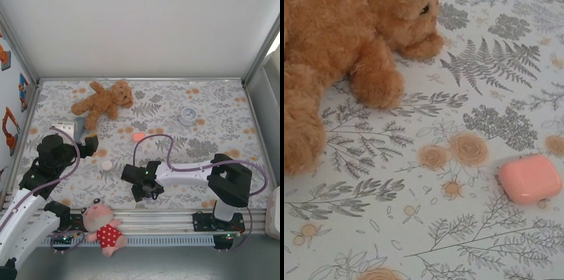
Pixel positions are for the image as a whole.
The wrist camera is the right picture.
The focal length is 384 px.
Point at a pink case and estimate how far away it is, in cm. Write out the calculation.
Location: (530, 178)
Edge pixels: (500, 186), (557, 172)
Size in the image = √((557 - 500)² + (186 - 172)²) = 59 px
True size ≈ 5.9 cm
Depth = focal length · true size / size in the image = 384 · 5.9 / 59 = 38.4 cm
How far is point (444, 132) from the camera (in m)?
0.413
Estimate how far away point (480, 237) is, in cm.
34.1
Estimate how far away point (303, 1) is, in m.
0.380
